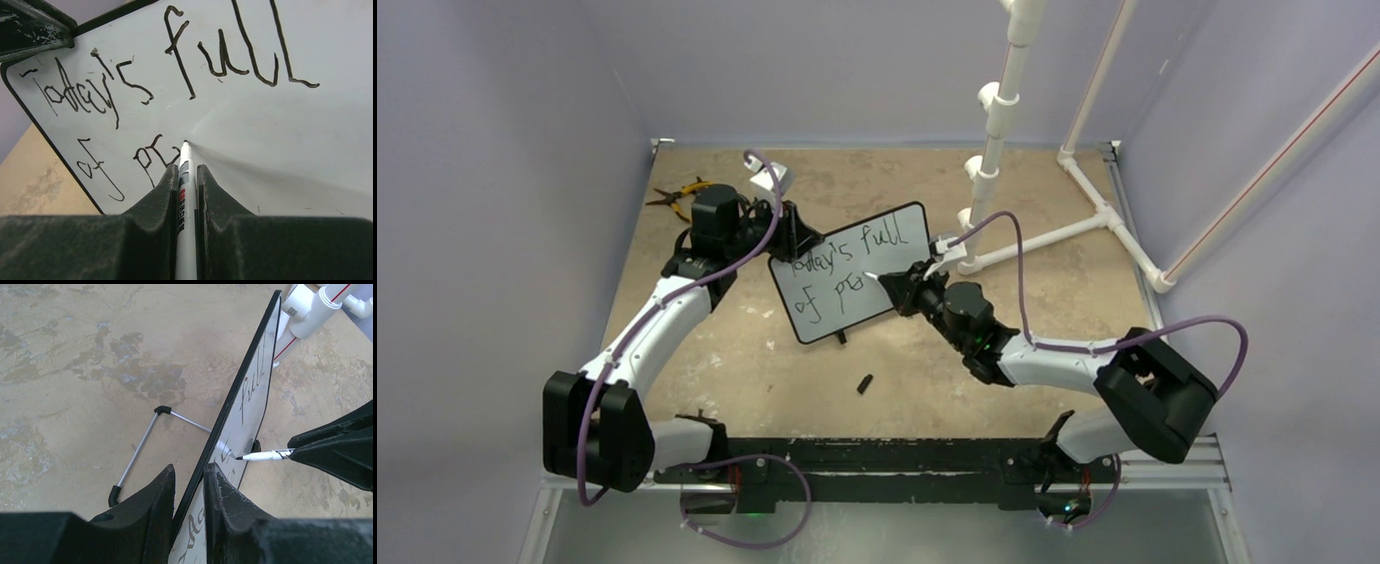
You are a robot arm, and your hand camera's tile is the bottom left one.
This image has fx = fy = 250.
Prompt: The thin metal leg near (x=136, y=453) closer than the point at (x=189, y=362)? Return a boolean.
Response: true

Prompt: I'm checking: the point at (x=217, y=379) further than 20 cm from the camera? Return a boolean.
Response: true

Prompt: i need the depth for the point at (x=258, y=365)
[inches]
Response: about 8.7 in

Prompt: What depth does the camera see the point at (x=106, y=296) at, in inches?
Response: about 17.0 in

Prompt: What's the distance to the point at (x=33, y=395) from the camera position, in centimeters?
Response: about 34.2 cm

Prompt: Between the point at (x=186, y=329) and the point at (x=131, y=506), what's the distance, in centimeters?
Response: about 41.7 cm

